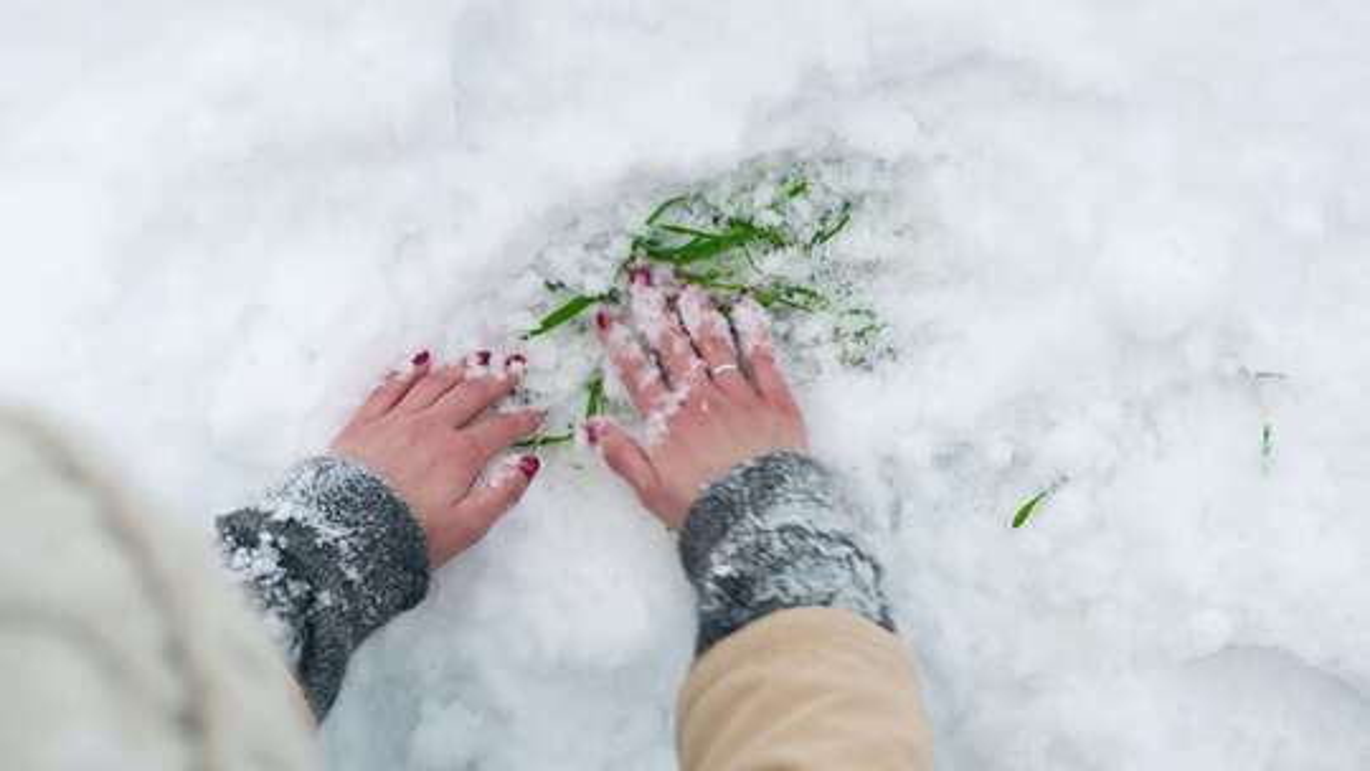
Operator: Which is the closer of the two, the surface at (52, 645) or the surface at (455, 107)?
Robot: surface at (52, 645)
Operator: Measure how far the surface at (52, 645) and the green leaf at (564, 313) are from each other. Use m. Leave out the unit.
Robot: 0.64
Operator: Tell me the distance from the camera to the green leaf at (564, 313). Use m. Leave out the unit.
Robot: 1.35
